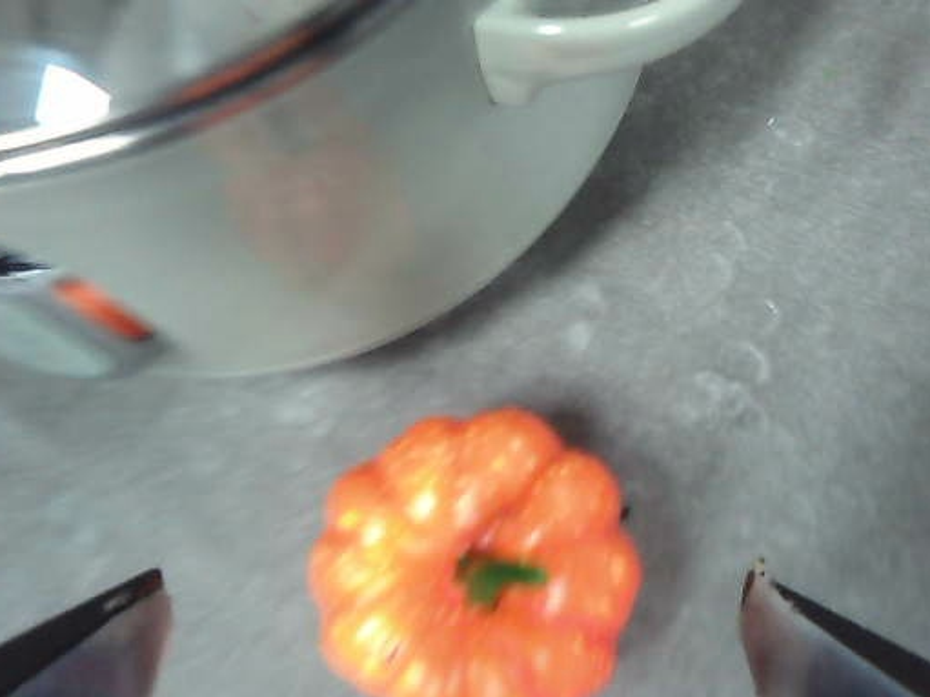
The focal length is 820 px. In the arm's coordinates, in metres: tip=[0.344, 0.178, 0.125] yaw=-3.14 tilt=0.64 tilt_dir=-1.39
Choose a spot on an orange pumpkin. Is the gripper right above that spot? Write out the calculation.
Orange pumpkin: at (477, 574)
Spot straight below the gripper: (488, 610)
Gap right in the picture: about -0.003 m
Gap up in the picture: about 0.008 m
Picture right, in the arm's axes = (cos(yaw), sin(yaw)) = (cos(-3.14), sin(-3.14)) = (-1.000, -0.002)
Picture up, in the arm's axes = (-sin(yaw), cos(yaw)) = (0.002, -1.000)
Move = gap right * picture right + gap up * picture up = -0.003 * (-1.000, -0.002) + 0.008 * (0.002, -1.000) = (0.003, -0.008) m
New position = tip + move = (0.344, 0.178) + (0.003, -0.008) = (0.347, 0.170) m
Distance to move = sqrt(0.003^2 + (-0.008)^2) = 0.009 m
Lined up (within 0.02 m)? 0.009 < 0.02, so yes
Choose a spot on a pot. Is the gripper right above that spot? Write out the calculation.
Pot: at (179, 186)
Spot straight below the gripper: (488, 610)
Gap right in the picture: about -0.048 m
Gap up in the picture: about 0.068 m
Picture right, in the arm's axes = (cos(yaw), sin(yaw)) = (cos(-3.14), sin(-3.14)) = (-1.000, -0.002)
Picture up, in the arm's axes = (-sin(yaw), cos(yaw)) = (0.002, -1.000)
Move = gap right * picture right + gap up * picture up = -0.048 * (-1.000, -0.002) + 0.068 * (0.002, -1.000) = (0.048, -0.068) m
New position = tip + move = (0.344, 0.178) + (0.048, -0.068) = (0.392, 0.110) m
Distance to move = sqrt(0.048^2 + (-0.068)^2) = 0.083 m
Lined up (within 0.02 m)? 0.083 >= 0.02, so no
